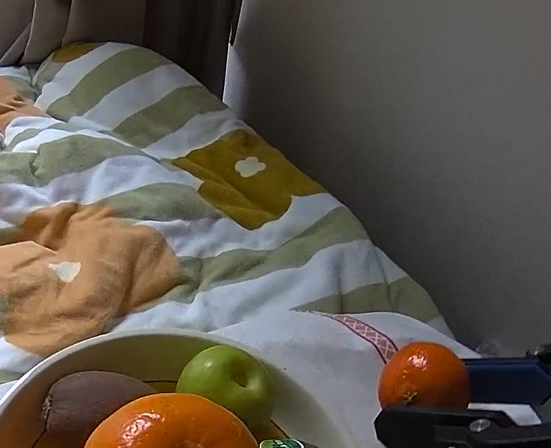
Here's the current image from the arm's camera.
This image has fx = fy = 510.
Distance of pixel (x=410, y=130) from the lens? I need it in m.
Around 0.946 meters.
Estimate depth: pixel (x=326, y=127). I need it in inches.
Pixel (x=326, y=127) sits about 44.4 inches away.
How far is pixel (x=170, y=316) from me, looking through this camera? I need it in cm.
Pixel (x=170, y=316) sits about 58.9 centimeters away.
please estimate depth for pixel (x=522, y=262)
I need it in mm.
I'd say 788 millimeters.
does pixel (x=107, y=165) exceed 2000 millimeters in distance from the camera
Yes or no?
no
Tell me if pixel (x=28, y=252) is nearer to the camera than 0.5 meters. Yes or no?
no
